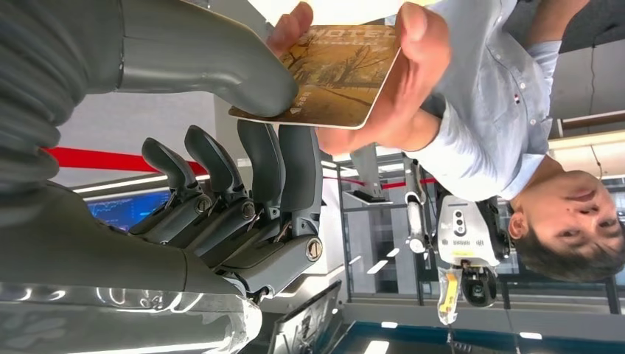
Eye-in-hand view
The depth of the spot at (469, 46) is twenty inches.
